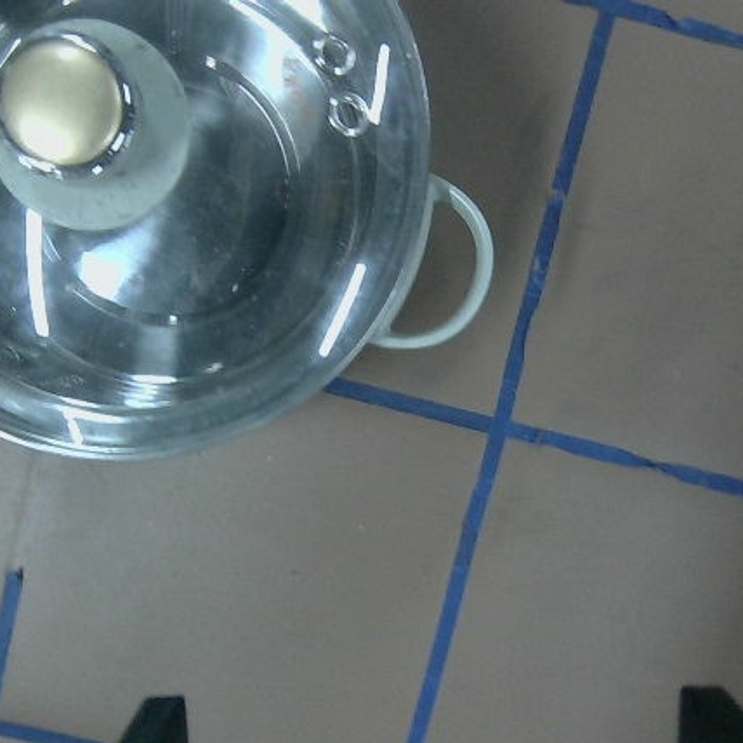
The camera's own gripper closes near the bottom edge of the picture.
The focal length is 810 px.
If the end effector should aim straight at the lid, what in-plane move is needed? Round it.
15 cm to the left; 9 cm up.
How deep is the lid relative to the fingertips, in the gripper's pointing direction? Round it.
24 cm.
